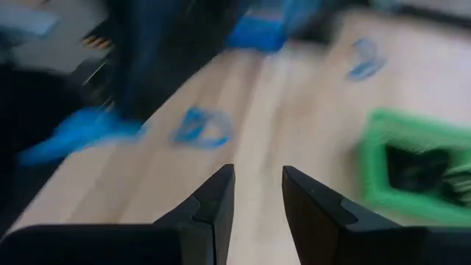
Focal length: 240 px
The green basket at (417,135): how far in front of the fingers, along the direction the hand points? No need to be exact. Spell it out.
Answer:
one hundred eighty millimetres
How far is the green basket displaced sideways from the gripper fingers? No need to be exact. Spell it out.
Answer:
right by two hundred fourteen millimetres
